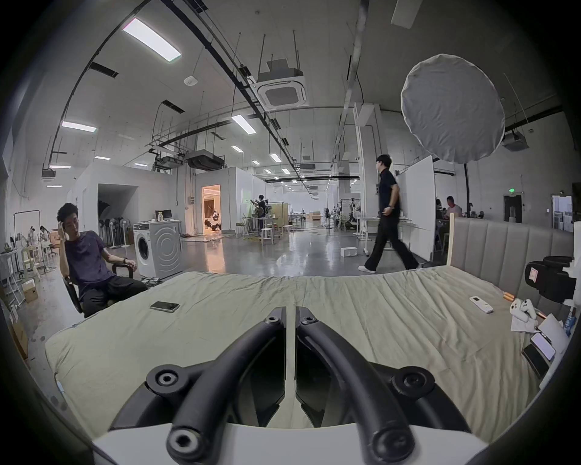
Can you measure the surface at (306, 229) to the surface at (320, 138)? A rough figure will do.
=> Straight line: 14 ft.
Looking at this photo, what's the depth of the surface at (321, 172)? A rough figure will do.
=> Approximately 25 ft.
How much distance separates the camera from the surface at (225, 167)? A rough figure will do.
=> Estimated at 23 ft.
